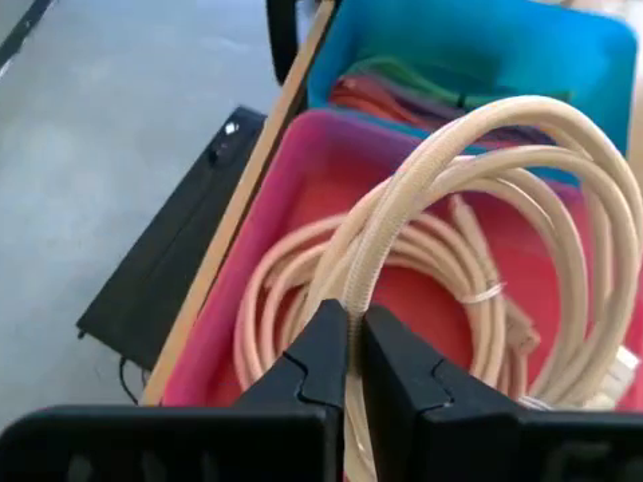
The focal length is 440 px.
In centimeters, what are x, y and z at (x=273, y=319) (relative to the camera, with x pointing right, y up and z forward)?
(-2.5, -4.2, 22.9)

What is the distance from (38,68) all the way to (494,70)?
64.59 inches

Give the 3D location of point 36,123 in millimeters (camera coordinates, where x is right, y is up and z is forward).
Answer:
(-921, 379, 1365)

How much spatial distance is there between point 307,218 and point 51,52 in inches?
64.66

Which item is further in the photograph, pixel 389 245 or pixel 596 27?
pixel 596 27

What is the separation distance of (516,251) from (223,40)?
149.0 cm

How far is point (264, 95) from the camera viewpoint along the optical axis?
1.427 meters

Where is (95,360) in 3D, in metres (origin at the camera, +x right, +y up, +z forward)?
(-0.586, -0.311, 1.097)

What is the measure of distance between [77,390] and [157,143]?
2.447ft

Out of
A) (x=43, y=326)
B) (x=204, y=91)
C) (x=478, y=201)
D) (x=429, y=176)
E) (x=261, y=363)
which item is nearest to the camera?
(x=429, y=176)

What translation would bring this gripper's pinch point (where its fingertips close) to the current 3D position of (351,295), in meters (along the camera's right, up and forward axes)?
(0.000, 0.008, -0.009)

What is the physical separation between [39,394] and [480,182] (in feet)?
4.169

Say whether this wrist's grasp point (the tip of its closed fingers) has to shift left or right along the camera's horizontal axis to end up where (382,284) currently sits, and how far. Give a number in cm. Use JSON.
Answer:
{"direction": "right", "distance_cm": 3.2}

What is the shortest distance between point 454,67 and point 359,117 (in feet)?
0.439

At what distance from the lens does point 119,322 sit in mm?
636

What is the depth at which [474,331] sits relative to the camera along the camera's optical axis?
0.236 m

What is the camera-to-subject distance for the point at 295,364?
0.233 ft

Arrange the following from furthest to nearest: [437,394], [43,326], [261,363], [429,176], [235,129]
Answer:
[43,326] > [235,129] > [261,363] > [429,176] > [437,394]

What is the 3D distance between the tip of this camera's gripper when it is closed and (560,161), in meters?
0.073

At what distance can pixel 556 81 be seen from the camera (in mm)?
312

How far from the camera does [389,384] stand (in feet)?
0.234

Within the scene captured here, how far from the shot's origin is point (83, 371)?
3.565 ft

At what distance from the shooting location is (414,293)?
27.4cm

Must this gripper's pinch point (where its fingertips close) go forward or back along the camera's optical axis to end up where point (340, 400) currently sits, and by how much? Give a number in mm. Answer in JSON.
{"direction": "back", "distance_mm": 48}

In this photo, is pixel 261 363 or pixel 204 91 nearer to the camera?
pixel 261 363

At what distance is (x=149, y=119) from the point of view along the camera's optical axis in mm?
1381

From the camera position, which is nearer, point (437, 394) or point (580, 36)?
point (437, 394)
